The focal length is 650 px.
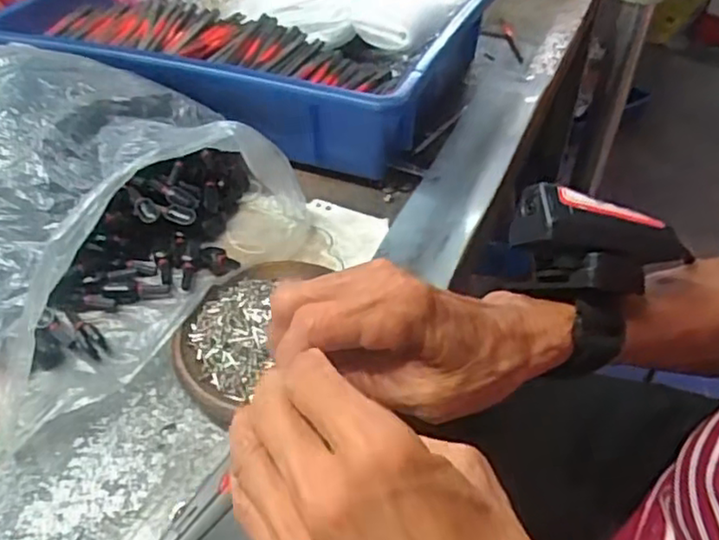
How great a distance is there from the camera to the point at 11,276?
0.366 m

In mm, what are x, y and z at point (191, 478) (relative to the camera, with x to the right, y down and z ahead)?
(-83, 100, 317)

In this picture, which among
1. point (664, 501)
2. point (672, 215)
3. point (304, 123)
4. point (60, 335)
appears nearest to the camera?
point (664, 501)

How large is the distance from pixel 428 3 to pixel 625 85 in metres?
0.365

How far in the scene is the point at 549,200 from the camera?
0.307m

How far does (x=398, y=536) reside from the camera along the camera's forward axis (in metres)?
0.184

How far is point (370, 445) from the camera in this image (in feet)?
0.615

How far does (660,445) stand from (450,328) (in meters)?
0.265

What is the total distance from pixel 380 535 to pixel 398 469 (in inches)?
0.70

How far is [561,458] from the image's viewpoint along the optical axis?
18.72 inches

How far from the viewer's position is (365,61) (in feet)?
1.909

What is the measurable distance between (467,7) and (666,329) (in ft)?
1.116

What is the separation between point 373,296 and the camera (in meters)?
0.268

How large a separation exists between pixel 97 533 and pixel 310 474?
15.7 centimetres

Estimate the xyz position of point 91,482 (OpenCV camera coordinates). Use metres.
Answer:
(-0.132, 0.103, 0.314)

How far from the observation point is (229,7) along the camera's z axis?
1.919ft

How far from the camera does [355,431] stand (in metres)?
0.192

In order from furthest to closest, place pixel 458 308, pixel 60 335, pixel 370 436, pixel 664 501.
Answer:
1. pixel 60 335
2. pixel 664 501
3. pixel 458 308
4. pixel 370 436

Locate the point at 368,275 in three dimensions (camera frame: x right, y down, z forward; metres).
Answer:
(0.003, 0.002, 0.287)

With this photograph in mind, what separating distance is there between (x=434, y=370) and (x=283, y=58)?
0.355 m

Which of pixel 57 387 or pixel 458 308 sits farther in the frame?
pixel 57 387

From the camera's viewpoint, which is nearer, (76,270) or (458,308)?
(458,308)

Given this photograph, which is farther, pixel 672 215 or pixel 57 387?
pixel 672 215
